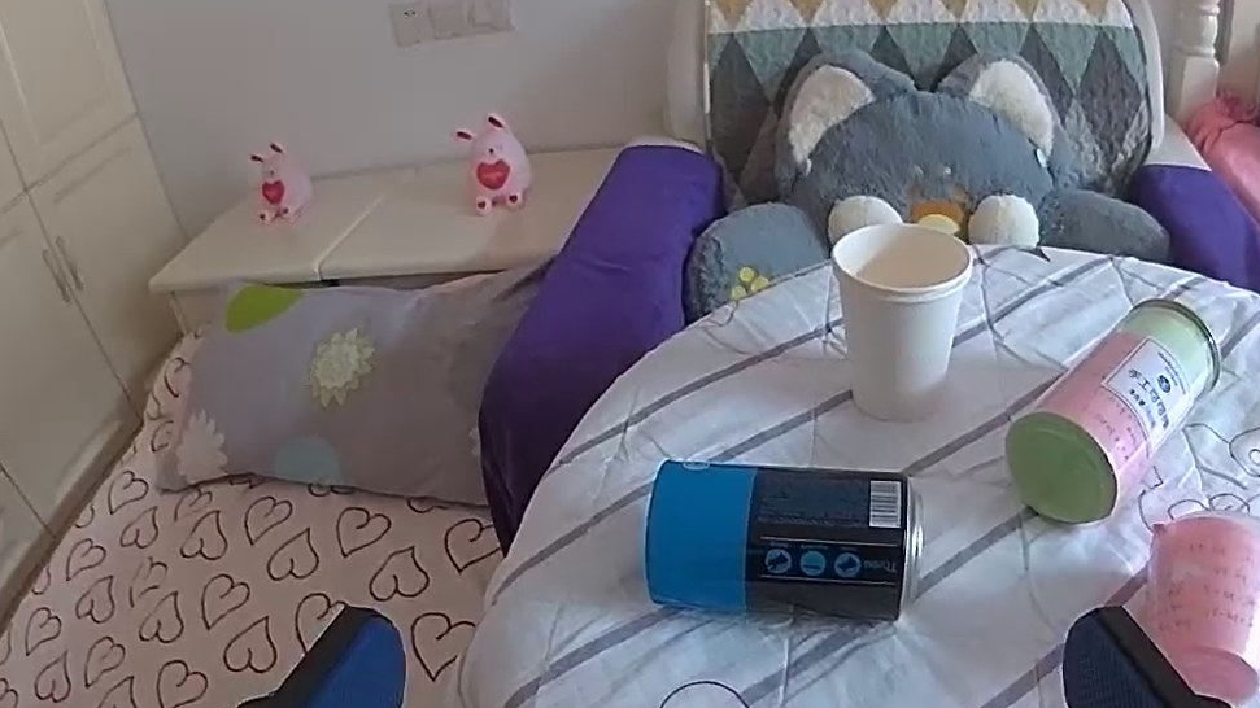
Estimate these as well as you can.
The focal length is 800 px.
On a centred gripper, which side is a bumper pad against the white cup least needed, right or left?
Left.
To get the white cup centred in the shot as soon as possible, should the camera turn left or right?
Right.
